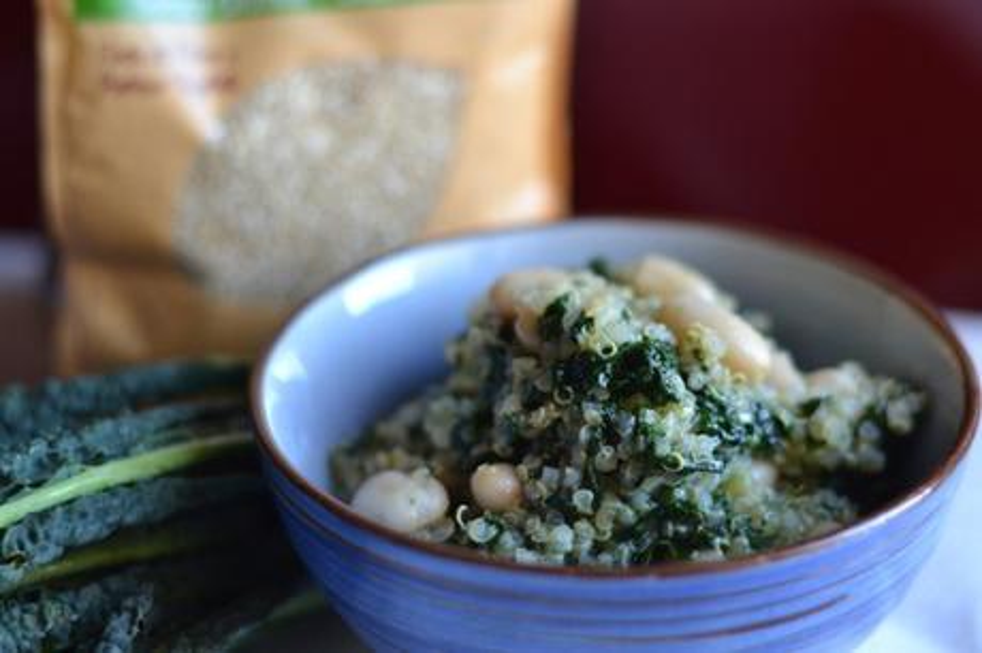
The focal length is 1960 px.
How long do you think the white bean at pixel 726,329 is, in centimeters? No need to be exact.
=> about 2 centimeters
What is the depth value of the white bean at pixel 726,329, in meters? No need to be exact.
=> about 0.32 meters
